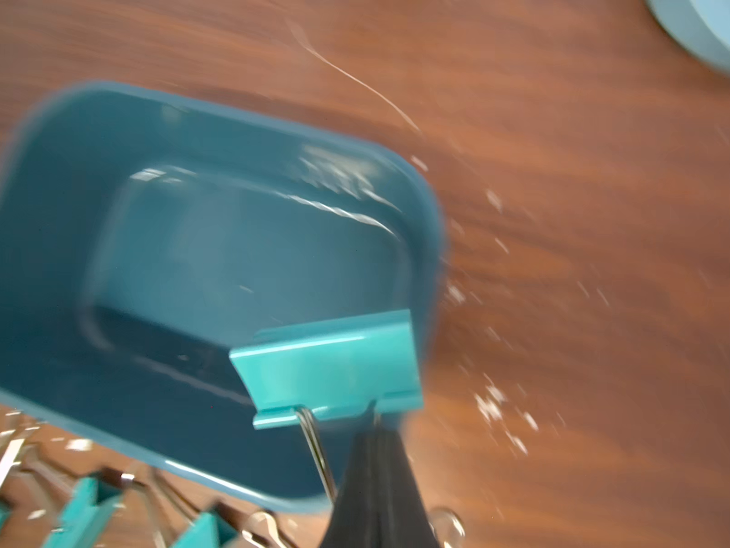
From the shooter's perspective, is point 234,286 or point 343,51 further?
point 343,51

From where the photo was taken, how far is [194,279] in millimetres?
219

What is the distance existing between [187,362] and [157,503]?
0.086 metres

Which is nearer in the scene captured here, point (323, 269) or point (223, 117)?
point (223, 117)

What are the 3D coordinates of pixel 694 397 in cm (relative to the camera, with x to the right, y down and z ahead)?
(20.3, 7.1, 19.5)

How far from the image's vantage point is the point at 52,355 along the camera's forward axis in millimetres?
194

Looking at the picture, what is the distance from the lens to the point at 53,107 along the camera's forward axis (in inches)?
6.75

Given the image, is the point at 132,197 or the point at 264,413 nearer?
the point at 264,413

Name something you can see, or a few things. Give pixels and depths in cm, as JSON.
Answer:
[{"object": "storage box", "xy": [6, 199], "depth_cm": 17.3}, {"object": "teal binder clip", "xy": [327, 366], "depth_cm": 9.4}]

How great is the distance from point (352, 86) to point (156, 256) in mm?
193

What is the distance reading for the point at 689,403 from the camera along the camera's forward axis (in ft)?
0.638

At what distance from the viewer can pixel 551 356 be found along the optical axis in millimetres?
202

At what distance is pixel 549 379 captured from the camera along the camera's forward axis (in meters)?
0.200

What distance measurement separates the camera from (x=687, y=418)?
193 millimetres

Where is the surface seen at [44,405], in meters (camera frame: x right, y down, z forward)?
(-0.173, 0.066, 0.159)

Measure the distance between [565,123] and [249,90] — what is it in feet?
0.796

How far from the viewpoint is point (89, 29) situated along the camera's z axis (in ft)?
0.876

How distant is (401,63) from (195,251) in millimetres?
207
